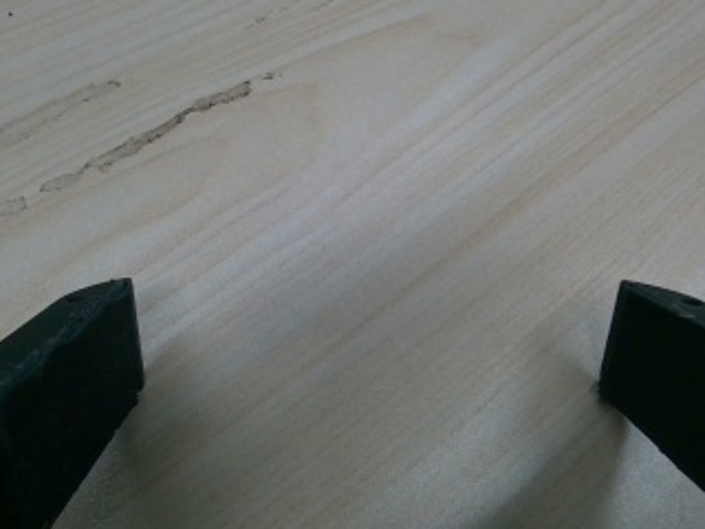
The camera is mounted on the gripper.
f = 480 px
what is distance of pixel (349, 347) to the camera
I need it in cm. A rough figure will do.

10

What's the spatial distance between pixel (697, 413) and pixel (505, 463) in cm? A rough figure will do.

4

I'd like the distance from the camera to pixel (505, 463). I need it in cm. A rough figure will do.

10

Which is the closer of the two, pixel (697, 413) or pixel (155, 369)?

pixel (697, 413)

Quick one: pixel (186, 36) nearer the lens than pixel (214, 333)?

No.

